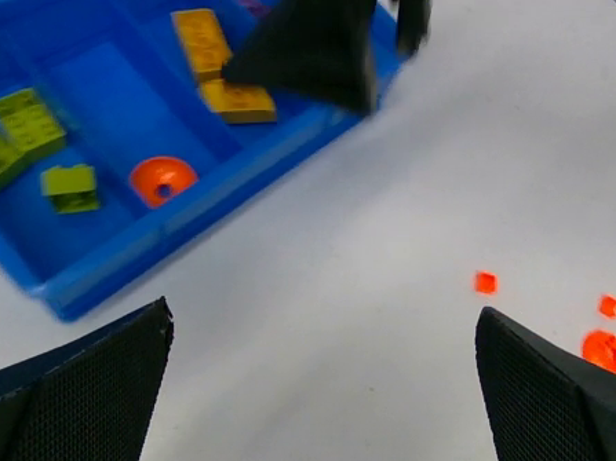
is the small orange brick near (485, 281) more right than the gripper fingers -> Yes.
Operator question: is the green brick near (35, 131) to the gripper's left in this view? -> Yes.
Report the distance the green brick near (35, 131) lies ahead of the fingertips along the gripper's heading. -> 23.3 centimetres.
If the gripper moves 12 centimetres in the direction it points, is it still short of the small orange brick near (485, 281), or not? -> Yes.
